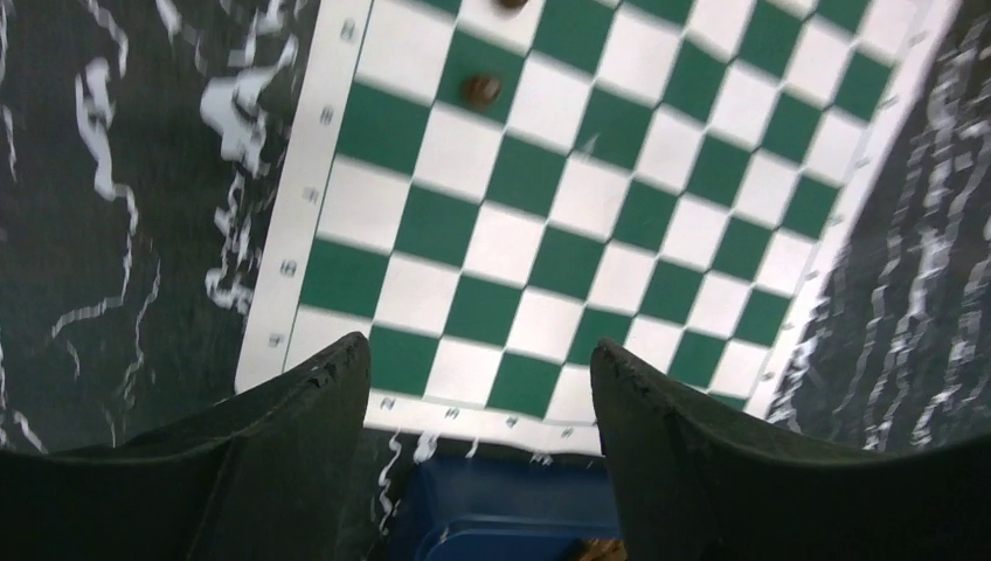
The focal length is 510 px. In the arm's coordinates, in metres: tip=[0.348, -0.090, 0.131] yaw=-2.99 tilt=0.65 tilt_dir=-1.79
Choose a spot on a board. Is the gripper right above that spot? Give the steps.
Board: pixel (624, 207)
Where the gripper would land: (421, 261)
Offset right in the image ≈ 0.112 m
Offset up in the image ≈ 0.024 m
Image right, in the arm's axes = (cos(yaw), sin(yaw)) = (cos(-2.99), sin(-2.99)) = (-0.989, -0.151)
Image up, in the arm's axes = (-sin(yaw), cos(yaw)) = (0.151, -0.989)
Move = offset right × image right + offset up × image up = 0.112 × (-0.989, -0.151) + 0.024 × (0.151, -0.989) = (-0.107, -0.041) m
New position = tip + move = (0.348, -0.090) + (-0.107, -0.041) = (0.241, -0.131) m
Length of the move = √((-0.107)² + (-0.041)²) = 0.115 m
Lined up (within 0.02 m)? 0.115 ≥ 0.02, so no
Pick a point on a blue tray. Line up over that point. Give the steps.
Blue tray: pixel (486, 508)
Where the gripper would land: (421, 261)
Offset right in the image ≈ 0.023 m
Offset up in the image ≈ -0.121 m
Image right, in the arm's axes = (cos(yaw), sin(yaw)) = (cos(-2.99), sin(-2.99)) = (-0.989, -0.151)
Image up, in the arm's axes = (-sin(yaw), cos(yaw)) = (0.151, -0.989)
Move = offset right × image right + offset up × image up = 0.023 × (-0.989, -0.151) + (-0.121) × (0.151, -0.989) = (-0.041, 0.116) m
New position = tip + move = (0.348, -0.090) + (-0.041, 0.116) = (0.307, 0.026) m
Length of the move = √((-0.041)² + 0.116²) = 0.123 m
Lined up before the move (within 0.02 m)? 0.123 ≥ 0.02, so no
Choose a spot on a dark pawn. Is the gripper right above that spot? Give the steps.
Dark pawn: pixel (479, 88)
Where the gripper would land: (421, 261)
Offset right in the image ≈ 0.026 m
Offset up in the image ≈ 0.081 m
Image right, in the arm's axes = (cos(yaw), sin(yaw)) = (cos(-2.99), sin(-2.99)) = (-0.989, -0.151)
Image up, in the arm's axes = (-sin(yaw), cos(yaw)) = (0.151, -0.989)
Move = offset right × image right + offset up × image up = 0.026 × (-0.989, -0.151) + 0.081 × (0.151, -0.989) = (-0.013, -0.084) m
New position = tip + move = (0.348, -0.090) + (-0.013, -0.084) = (0.335, -0.174) m
Length of the move = √((-0.013)² + (-0.084)²) = 0.085 m
Lined up (within 0.02 m)? 0.085 ≥ 0.02, so no
